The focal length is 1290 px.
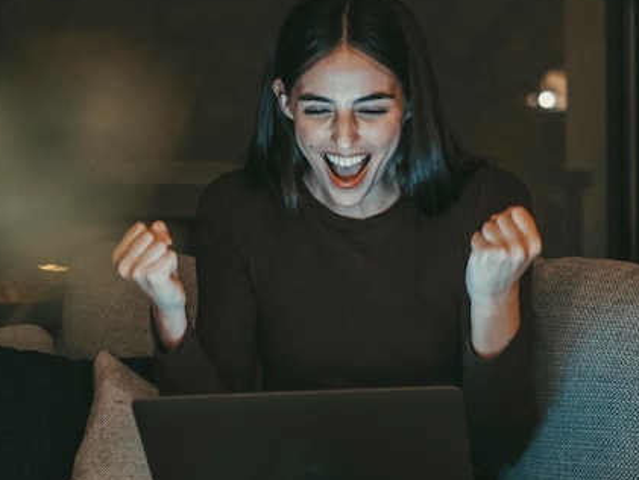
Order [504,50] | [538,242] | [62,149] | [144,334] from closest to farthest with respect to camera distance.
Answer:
[538,242]
[144,334]
[62,149]
[504,50]

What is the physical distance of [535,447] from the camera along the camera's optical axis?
1705mm

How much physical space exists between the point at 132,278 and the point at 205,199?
32 cm

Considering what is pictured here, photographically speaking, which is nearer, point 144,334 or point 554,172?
point 144,334

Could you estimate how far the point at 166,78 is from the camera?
2859 mm

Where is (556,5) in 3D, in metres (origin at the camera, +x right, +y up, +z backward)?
(0.61, 0.61, -3.32)

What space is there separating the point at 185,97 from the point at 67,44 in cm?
29

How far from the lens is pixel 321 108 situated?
1681 millimetres

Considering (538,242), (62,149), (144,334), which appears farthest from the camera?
(62,149)

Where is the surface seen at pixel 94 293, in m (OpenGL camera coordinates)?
(-0.36, -0.09, -2.11)

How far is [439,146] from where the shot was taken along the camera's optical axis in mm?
1729

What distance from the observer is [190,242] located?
2.88 metres

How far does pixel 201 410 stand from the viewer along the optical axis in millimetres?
1315

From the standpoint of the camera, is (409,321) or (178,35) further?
(178,35)

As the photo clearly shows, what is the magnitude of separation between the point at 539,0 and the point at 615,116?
1.21 feet

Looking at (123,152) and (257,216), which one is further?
(123,152)

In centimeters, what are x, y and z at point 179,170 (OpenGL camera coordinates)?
(-31, 15, -288)

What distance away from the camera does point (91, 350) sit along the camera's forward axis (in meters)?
2.07

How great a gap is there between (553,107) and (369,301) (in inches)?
68.3

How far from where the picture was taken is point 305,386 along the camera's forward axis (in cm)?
171

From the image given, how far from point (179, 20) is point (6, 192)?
21.4 inches

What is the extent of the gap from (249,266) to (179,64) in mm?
1194

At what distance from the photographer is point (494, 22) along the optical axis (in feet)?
10.6
